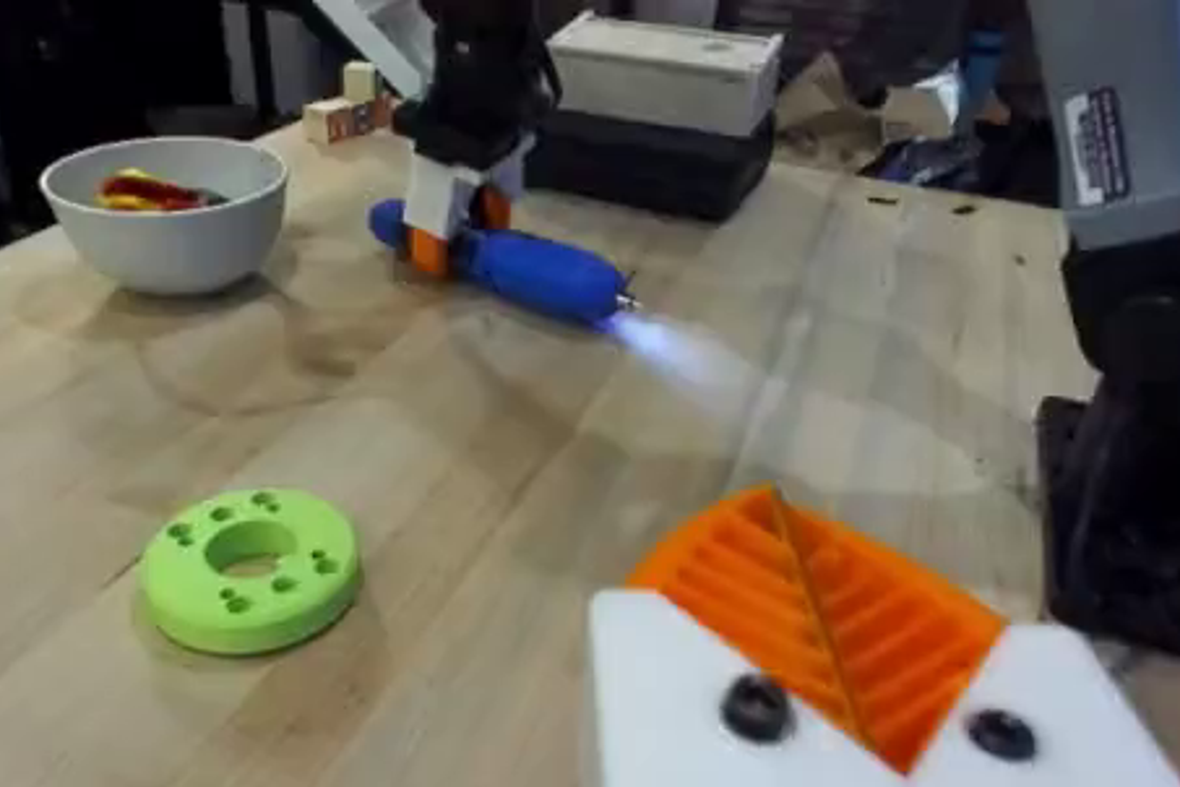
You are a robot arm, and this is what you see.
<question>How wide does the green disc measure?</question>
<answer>~87 millimeters</answer>
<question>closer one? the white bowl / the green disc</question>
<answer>The green disc</answer>
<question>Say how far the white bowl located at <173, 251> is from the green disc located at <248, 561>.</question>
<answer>~255 millimeters</answer>
